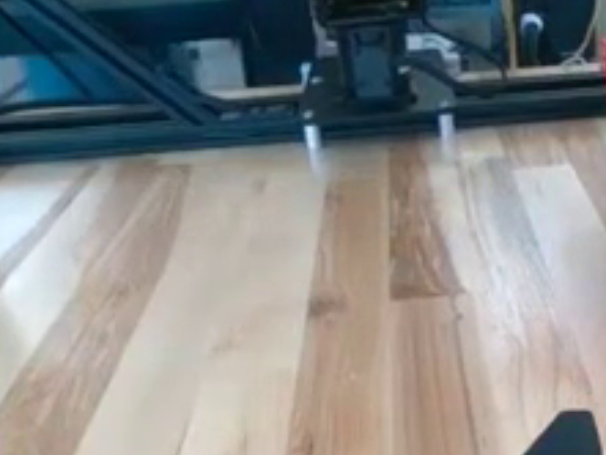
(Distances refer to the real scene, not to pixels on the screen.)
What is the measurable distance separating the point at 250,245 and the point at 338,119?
0.22m

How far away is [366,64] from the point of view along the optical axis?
2.505 ft

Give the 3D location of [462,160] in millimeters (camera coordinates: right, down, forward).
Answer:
(129, -54, 711)

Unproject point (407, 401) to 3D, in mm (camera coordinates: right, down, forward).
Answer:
(49, 81, 408)

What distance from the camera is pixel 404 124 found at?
79.0 centimetres

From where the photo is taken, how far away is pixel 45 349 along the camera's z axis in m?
0.51

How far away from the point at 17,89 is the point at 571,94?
0.56m

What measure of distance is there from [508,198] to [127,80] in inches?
14.71

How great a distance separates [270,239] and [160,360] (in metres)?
0.15

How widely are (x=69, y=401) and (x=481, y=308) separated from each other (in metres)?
0.21

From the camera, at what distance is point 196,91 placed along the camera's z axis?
84.3 cm

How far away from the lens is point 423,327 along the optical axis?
0.47 meters

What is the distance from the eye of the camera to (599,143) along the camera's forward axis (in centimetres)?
70.9

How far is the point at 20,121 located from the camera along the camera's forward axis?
0.89 m

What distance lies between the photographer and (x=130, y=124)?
33.93 inches

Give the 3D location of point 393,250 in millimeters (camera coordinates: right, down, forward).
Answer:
(59, 15, 565)

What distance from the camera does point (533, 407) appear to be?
385mm
